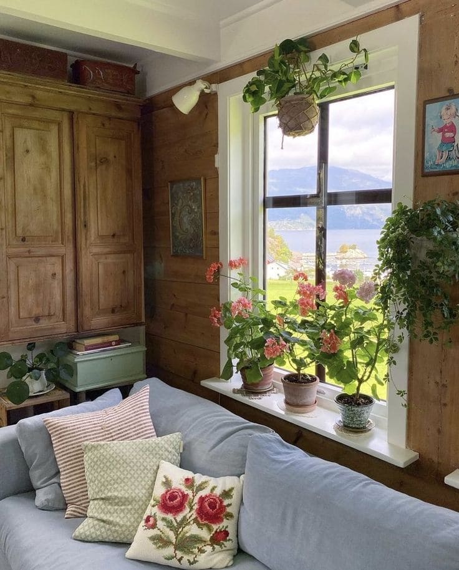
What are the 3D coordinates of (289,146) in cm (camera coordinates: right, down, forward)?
(28, -65, 248)

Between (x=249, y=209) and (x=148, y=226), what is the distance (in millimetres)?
858

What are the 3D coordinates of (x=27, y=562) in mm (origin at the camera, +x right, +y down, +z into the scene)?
(-664, 910, 1729)

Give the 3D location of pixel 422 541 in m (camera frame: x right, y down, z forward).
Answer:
(0.50, 0.66, 1.36)

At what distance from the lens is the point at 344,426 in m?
2.06

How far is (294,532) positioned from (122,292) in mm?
1804

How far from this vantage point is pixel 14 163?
8.68 feet

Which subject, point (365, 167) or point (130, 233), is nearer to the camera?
point (365, 167)

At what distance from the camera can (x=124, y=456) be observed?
198cm

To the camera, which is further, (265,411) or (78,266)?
(78,266)

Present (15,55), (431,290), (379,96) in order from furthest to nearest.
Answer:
(15,55) > (379,96) > (431,290)

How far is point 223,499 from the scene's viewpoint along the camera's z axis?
1812mm

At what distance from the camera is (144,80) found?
320 cm

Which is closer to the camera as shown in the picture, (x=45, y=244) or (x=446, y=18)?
(x=446, y=18)

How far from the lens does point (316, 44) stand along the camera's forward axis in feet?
7.01

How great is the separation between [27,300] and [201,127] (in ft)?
4.20

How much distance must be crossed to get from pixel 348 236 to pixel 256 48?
37.6 inches

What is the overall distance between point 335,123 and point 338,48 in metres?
0.32

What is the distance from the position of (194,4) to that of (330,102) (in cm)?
79

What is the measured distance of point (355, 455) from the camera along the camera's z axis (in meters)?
2.07

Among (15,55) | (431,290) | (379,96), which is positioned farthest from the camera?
(15,55)

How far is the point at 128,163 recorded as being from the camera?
9.93 ft

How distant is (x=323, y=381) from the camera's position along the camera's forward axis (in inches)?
95.3
